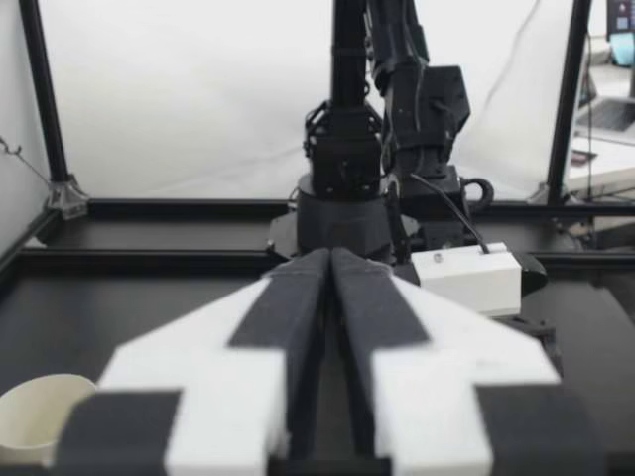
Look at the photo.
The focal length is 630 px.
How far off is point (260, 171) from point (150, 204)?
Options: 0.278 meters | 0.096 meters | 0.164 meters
0.164 meters
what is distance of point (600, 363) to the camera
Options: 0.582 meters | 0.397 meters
0.582 meters
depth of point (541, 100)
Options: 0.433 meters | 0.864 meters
0.864 meters
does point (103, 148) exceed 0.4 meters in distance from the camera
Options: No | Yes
Yes
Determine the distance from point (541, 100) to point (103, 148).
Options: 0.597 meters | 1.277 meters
0.597 meters
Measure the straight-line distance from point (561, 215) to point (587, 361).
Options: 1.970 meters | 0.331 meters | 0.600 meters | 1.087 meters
0.331 meters
